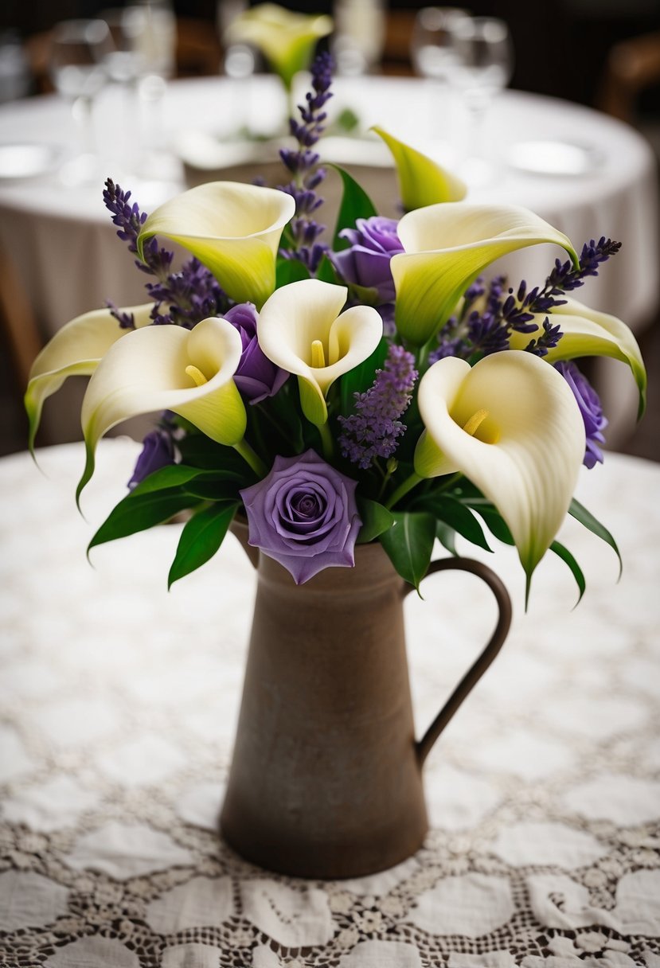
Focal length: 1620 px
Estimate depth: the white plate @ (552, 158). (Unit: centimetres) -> 257 centimetres
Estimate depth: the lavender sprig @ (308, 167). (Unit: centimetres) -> 104 centimetres
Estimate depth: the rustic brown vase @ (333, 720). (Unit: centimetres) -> 102 centimetres
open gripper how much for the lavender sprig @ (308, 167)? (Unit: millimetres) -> 26 millimetres
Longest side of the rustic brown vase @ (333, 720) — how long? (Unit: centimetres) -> 21 centimetres
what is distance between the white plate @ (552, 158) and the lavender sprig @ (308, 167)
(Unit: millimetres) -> 1603 millimetres
